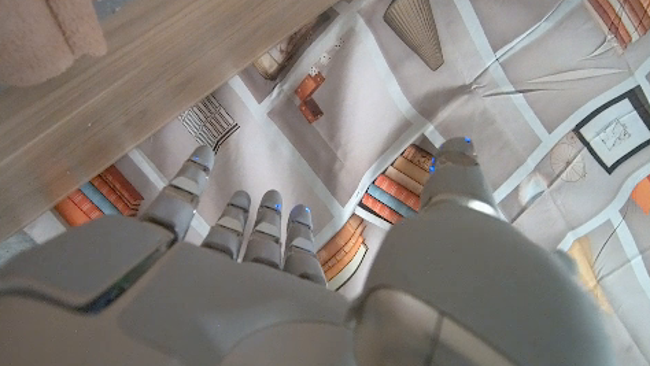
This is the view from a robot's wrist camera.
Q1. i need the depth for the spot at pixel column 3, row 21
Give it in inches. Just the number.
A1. 3.8

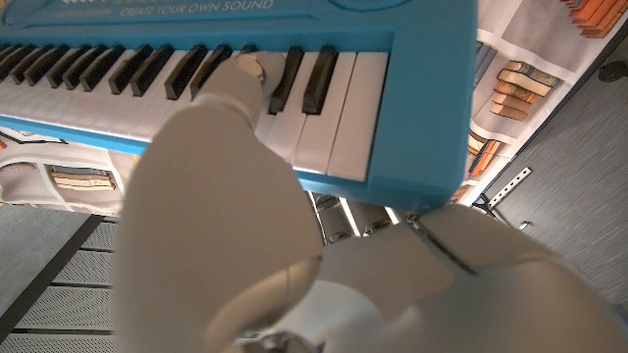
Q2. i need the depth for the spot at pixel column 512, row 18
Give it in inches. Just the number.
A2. 17.2

